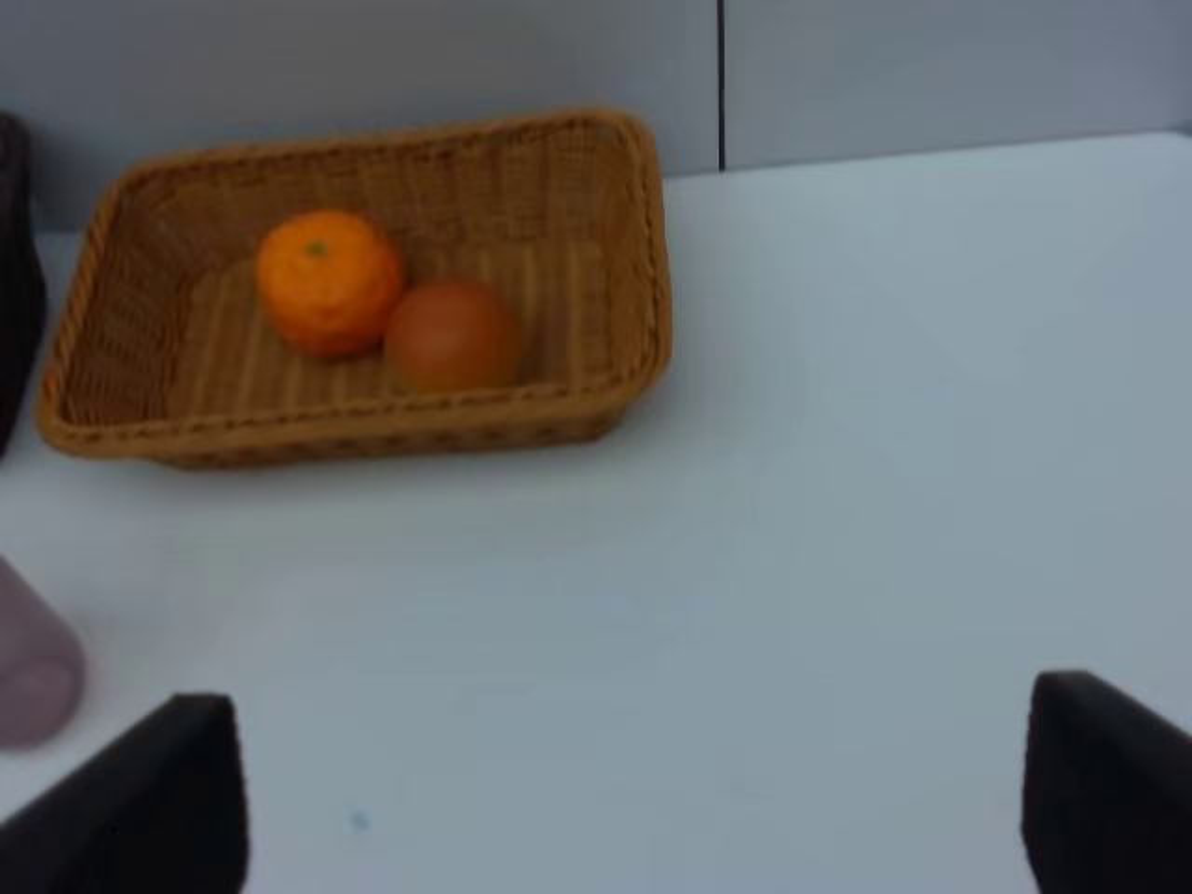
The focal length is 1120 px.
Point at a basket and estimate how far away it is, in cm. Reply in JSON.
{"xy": [172, 371], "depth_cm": 59.9}
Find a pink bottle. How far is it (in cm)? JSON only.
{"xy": [40, 647], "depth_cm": 47.6}
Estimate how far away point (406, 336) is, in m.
0.538
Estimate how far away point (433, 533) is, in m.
0.538
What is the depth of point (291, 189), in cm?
61.5
